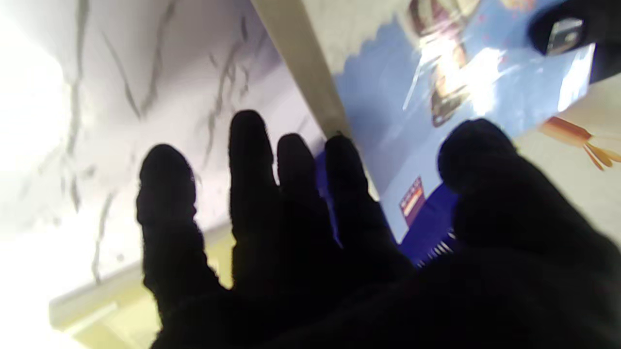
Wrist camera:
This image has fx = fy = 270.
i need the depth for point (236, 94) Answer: It's roughly 152 mm from the lens.
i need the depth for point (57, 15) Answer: It's roughly 87 mm from the lens.
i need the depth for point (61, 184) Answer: It's roughly 120 mm from the lens.
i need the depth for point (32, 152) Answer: It's roughly 105 mm from the lens.
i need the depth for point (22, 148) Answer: It's roughly 102 mm from the lens.
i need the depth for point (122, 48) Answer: It's roughly 105 mm from the lens.
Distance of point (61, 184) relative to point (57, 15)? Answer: 73 mm or so.
